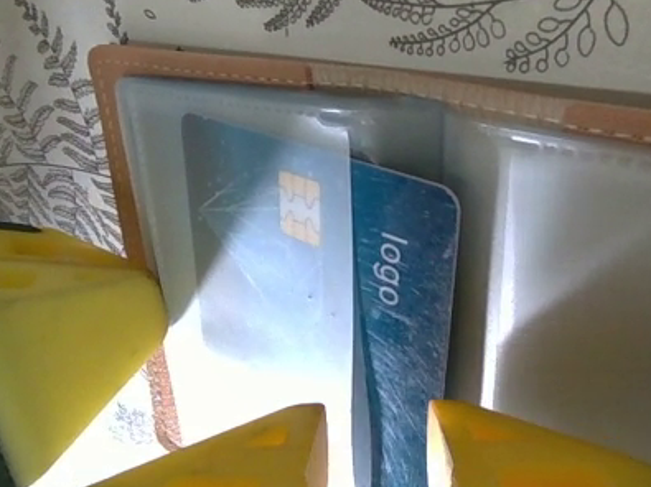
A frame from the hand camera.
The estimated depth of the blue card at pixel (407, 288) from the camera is 9.9 cm.
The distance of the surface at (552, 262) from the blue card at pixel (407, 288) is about 2.3 cm.
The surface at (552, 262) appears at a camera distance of 8.5 cm.
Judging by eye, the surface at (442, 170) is 9.2 cm from the camera.
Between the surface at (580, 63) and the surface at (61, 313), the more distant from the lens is the surface at (61, 313).
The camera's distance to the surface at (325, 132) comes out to 9.8 cm.
